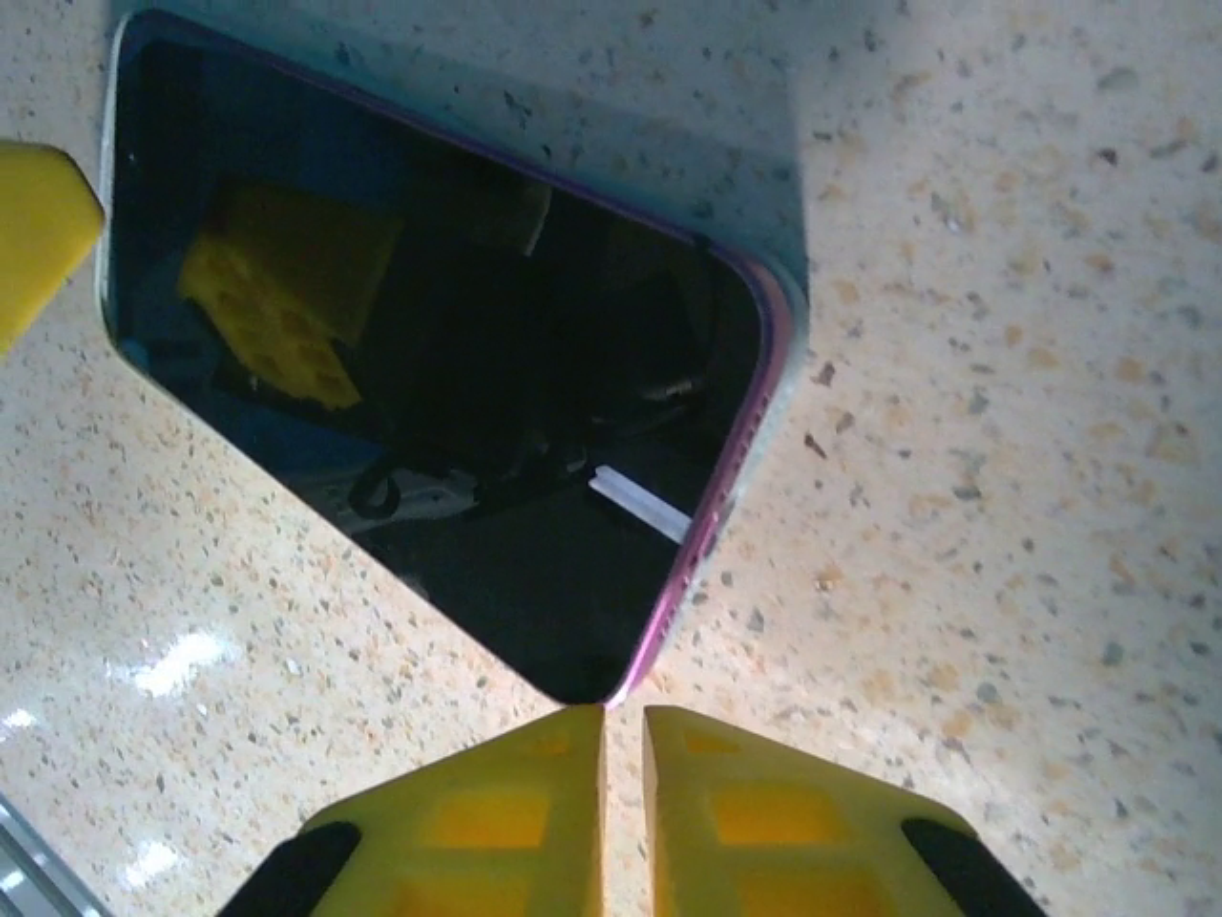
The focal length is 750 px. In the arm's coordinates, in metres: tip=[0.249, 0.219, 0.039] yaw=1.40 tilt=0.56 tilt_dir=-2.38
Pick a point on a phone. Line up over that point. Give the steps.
Phone: at (440, 381)
Going straight down, the gripper lands at: (709, 659)
Offset right in the image ≈ -0.046 m
Offset up in the image ≈ 0.045 m
Image right, in the arm's axes = (cos(yaw), sin(yaw)) = (cos(1.40), sin(1.40)) = (0.170, 0.985)
Image up, in the arm's axes = (-sin(yaw), cos(yaw)) = (-0.985, 0.170)
Move = offset right * image right + offset up * image up = -0.046 * (0.170, 0.985) + 0.045 * (-0.985, 0.170) = (-0.052, -0.038) m
Target = tip + move = (0.249, 0.219) + (-0.052, -0.038) = (0.197, 0.181) m
Distance to move = sqrt((-0.052)^2 + (-0.038)^2) = 0.064 m
Lined up before moving (within 0.02 m)? 0.064 >= 0.02, so no
